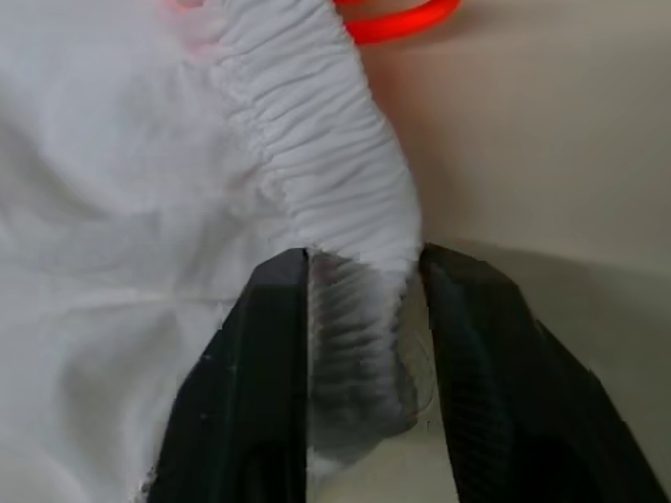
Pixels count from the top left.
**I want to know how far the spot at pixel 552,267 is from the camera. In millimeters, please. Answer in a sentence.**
The z-distance from the camera to the spot at pixel 552,267 is 100 mm.

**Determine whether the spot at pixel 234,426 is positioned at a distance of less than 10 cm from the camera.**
Yep.

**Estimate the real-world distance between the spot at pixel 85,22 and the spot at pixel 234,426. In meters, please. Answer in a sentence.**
The spot at pixel 85,22 and the spot at pixel 234,426 sit about 0.081 m from each other.

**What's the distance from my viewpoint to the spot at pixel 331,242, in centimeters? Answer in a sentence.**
The spot at pixel 331,242 sits 8.9 cm from the camera.

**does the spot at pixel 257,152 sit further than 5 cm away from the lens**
Yep.

